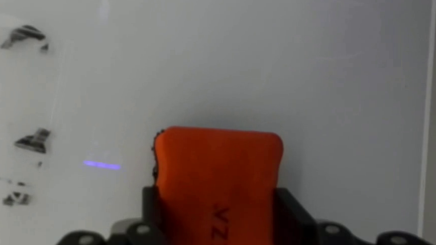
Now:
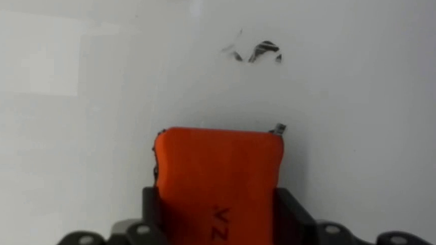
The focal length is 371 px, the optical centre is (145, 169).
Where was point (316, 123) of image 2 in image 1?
[94, 133]
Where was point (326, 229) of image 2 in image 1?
on the gripper
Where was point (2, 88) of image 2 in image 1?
out of view
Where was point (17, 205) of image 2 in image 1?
out of view
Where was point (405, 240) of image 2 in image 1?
on the gripper
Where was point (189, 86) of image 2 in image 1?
out of view
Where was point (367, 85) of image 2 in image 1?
[155, 94]
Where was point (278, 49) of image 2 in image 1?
[47, 39]
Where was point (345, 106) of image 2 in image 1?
[131, 115]
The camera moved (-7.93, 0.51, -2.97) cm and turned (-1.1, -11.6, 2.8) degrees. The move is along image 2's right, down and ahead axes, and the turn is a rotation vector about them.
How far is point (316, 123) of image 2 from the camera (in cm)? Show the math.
In image 1: (94, 133)
Lens distortion: small
Corrected for the turn = (94, 133) rotated by (1.1, 11.6, -2.8) degrees = (168, 127)
Parallax in x = 168 − 316 = -148 px
Pixels from centre = 168 − 145 = 23 px
Depth = (focal length × move right − pixels from centre × move ahead) ÷ parallax = (371 × (-7.93) − 23 × (-2.97)) ÷ (-148) = (-2942.03 − (-68.31)) ÷ (-148) = -2873.72 ÷ (-148) = 19.4 cm
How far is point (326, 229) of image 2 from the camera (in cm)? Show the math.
In image 1: it moves with the camera, so can't triangulate
Estimated depth ≈ 12.5 cm
